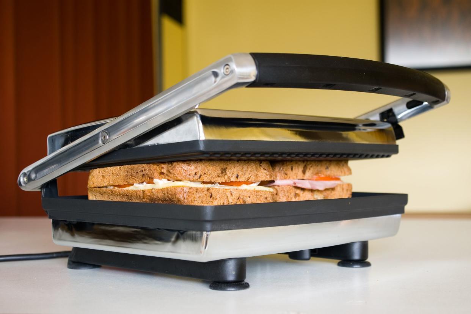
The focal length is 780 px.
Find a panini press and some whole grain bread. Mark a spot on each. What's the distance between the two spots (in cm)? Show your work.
Panini press: pixel (232, 138), depth ≈ 58.3 cm
Whole grain bread: pixel (182, 171), depth ≈ 60.6 cm
Difference in the image plane ≈ 4.6 cm
Depth difference = 60.6 − 58.3 = 2.3 cm
Distance = √(difference in the image plane² + depth difference²) = √(4.6² + 2.3²) = 5.1 cm
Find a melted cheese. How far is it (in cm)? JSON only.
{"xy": [190, 184], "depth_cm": 61.2}
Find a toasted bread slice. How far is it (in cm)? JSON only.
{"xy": [184, 195], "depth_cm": 59.8}
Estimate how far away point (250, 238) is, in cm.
59.4
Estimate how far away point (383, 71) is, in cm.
60.2
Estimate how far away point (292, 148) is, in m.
0.619
